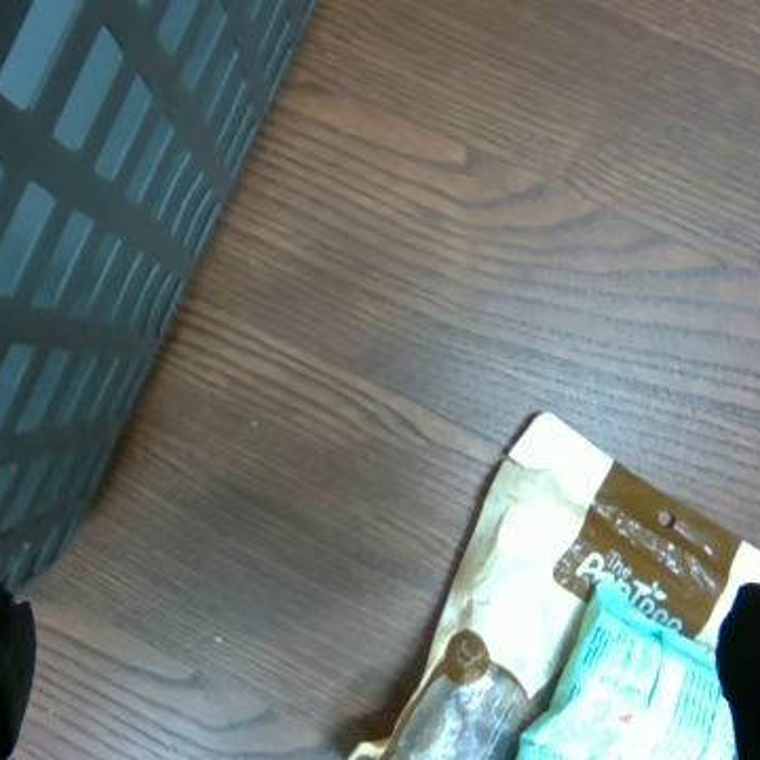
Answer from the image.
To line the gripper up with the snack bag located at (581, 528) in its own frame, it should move 0.104 m right and 0.125 m down.
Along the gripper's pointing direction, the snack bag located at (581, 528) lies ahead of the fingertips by 0.179 m.
